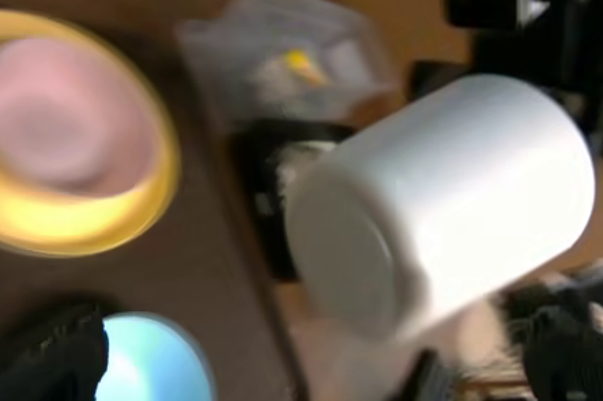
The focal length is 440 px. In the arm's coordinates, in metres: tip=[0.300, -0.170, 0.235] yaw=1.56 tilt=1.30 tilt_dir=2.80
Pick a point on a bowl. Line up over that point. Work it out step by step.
Bowl: at (445, 203)
Where the gripper would land: left of the picture
Error right in the picture ≈ 0.028 m
Error up in the picture ≈ 0.038 m
Picture right, in the arm's axes = (cos(yaw), sin(yaw)) = (cos(1.56), sin(1.56)) = (0.011, 1.000)
Picture up, in the arm's axes = (-sin(yaw), cos(yaw)) = (-1.000, 0.011)
Move = error right × picture right + error up × picture up = 0.028 × (0.011, 1.000) + 0.038 × (-1.000, 0.011) = (-0.038, 0.028) m
Goal = tip + move = (0.300, -0.170) + (-0.038, 0.028) = (0.262, -0.142) m
Distance to move = √((-0.038)² + 0.028²) = 0.047 m
Lined up before moving (within 0.02 m)? 0.047 ≥ 0.02, so no
